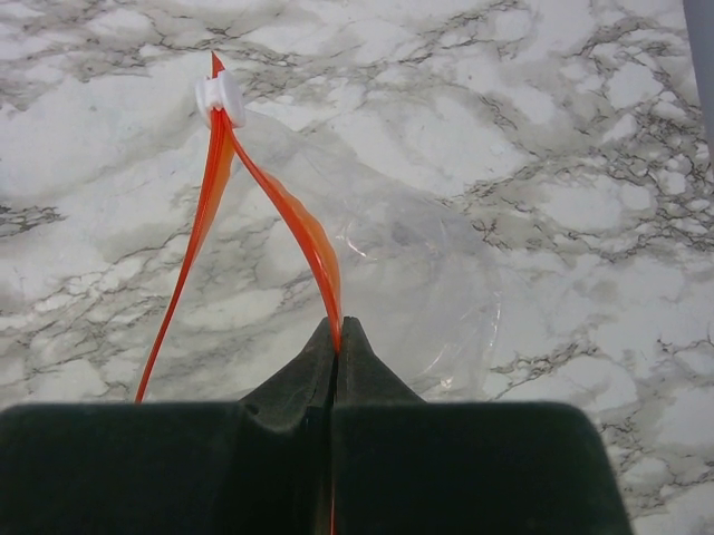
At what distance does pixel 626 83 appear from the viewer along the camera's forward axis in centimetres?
39.5

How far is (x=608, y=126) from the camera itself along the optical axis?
15.34 inches

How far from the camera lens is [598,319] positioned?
0.379m

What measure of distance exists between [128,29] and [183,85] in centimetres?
5.6

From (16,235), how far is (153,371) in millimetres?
134

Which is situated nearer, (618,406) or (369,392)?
(369,392)

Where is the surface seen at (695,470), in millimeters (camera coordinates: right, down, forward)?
(302, 181, 389)

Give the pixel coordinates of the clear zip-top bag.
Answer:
(431,261)

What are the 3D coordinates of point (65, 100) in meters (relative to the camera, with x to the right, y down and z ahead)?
(-0.212, -0.122, 0.312)

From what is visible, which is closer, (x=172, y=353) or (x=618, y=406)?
(x=172, y=353)

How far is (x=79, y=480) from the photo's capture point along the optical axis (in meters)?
0.030

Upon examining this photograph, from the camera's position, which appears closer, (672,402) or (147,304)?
(147,304)

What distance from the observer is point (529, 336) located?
0.367 m

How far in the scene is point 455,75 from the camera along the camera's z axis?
366mm

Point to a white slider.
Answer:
[220, 96]

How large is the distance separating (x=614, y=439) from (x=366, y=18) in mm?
414

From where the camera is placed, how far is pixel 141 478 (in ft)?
0.100

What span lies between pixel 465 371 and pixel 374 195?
160mm

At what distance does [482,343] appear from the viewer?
359 millimetres
